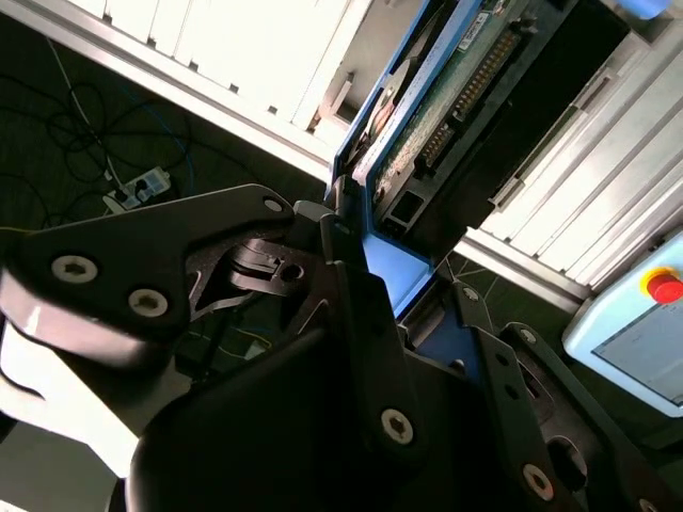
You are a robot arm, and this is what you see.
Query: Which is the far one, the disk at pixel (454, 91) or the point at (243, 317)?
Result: the point at (243, 317)
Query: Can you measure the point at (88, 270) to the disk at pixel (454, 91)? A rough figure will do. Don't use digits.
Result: ten centimetres
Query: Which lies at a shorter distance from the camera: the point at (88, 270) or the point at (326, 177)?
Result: the point at (88, 270)
